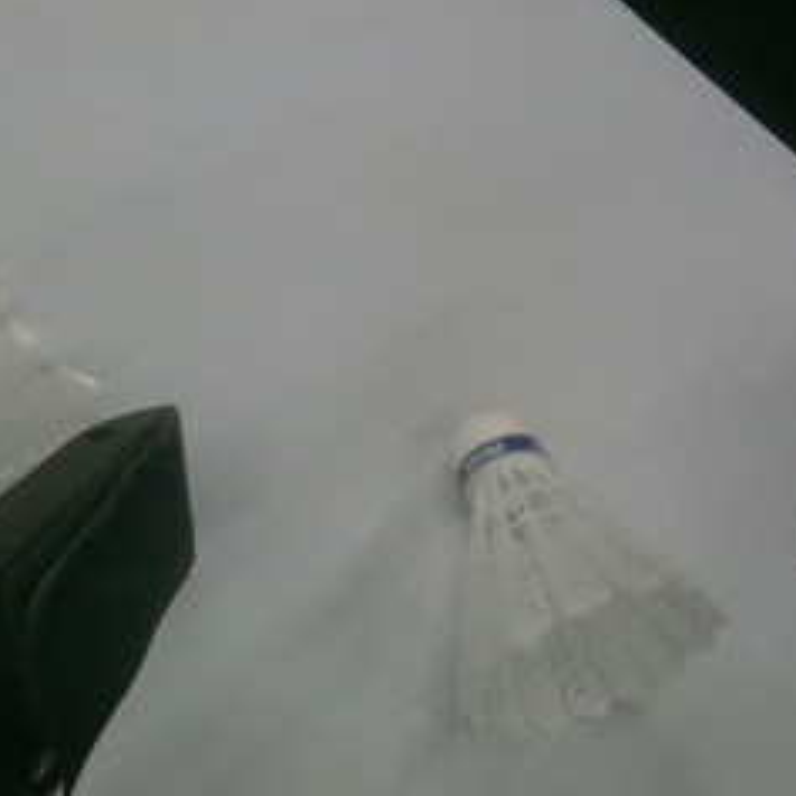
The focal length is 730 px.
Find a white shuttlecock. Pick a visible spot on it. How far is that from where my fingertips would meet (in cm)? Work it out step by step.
Where the fingertips would meet: pixel (492, 441), depth ≈ 11.4 cm
White shuttlecock: pixel (606, 656), depth ≈ 19.1 cm
Forward = object depth − fingertip depth = 19.1 − 11.4 = 7.7 cm
Right of the fingertips ≈ 3.6 cm
Down from the fingertips ≈ 6.2 cm
Total distance = √(forward² + right² + down²) = √(7.7² + 3.6² + 6.2²) = 10.5 cm
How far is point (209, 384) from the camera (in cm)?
20.5
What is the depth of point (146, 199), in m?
0.233
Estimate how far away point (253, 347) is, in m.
0.217
